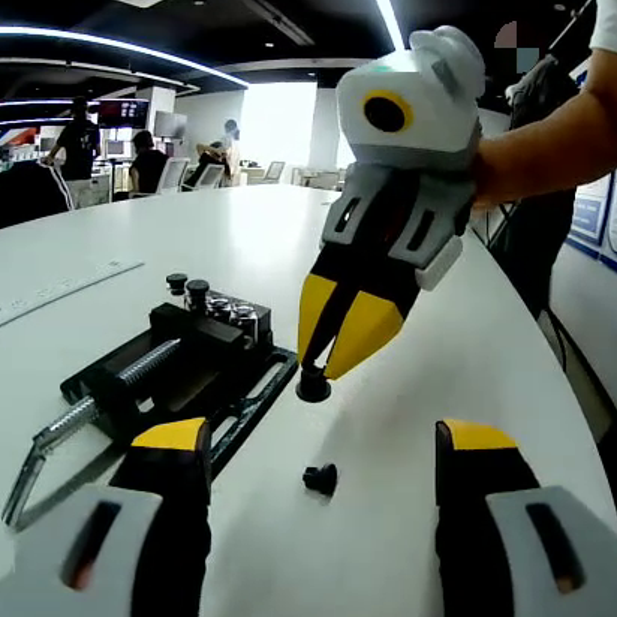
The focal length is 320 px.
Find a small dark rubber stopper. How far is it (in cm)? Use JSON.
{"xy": [312, 388], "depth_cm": 15.3}
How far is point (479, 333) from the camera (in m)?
0.353
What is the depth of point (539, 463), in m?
0.165
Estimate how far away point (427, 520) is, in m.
0.130
